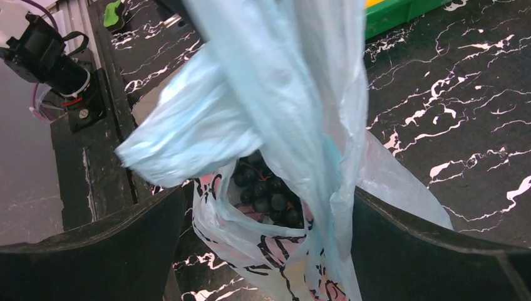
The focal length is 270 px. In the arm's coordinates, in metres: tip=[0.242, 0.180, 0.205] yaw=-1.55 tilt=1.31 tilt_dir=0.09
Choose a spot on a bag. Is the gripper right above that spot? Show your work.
Bag: at (266, 94)
Where the gripper would land: (262, 188)
Gap right in the image ≈ 0.019 m
Gap up in the image ≈ 0.010 m
Image right, in the arm's axes = (cos(yaw), sin(yaw)) = (cos(-1.55), sin(-1.55)) = (0.021, -1.000)
Image up, in the arm's axes = (-sin(yaw), cos(yaw)) = (1.000, 0.021)
Move = gap right * image right + gap up * image up = 0.019 * (0.021, -1.000) + 0.010 * (1.000, 0.021) = (0.010, -0.019) m
New position = tip + move = (0.242, 0.180) + (0.010, -0.019) = (0.252, 0.161) m
Length of the move = sqrt(0.010^2 + (-0.019)^2) = 0.021 m
Lined up (within 0.02 m)? 0.021 >= 0.02, so no
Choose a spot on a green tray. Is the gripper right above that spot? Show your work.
Green tray: at (391, 12)
Where the gripper would land: (262, 188)
Gap right in the image ≈ 0.144 m
Gap up in the image ≈ 0.276 m
Image right, in the arm's axes = (cos(yaw), sin(yaw)) = (cos(-1.55), sin(-1.55)) = (0.021, -1.000)
Image up, in the arm's axes = (-sin(yaw), cos(yaw)) = (1.000, 0.021)
Move = gap right * image right + gap up * image up = 0.144 * (0.021, -1.000) + 0.276 * (1.000, 0.021) = (0.279, -0.138) m
New position = tip + move = (0.242, 0.180) + (0.279, -0.138) = (0.521, 0.042) m
Length of the move = sqrt(0.279^2 + (-0.138)^2) = 0.311 m
Lined up (within 0.02 m)? 0.311 >= 0.02, so no
